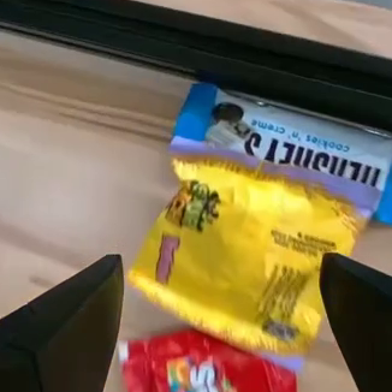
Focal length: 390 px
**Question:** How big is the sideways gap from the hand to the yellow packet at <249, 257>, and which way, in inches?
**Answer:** Right by 0.4 in.

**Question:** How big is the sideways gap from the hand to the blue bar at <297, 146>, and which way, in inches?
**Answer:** Right by 1.2 in.

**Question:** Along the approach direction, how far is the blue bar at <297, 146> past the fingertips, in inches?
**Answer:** 1.9 in.

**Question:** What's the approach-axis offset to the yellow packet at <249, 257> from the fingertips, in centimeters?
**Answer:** 3.2 cm.

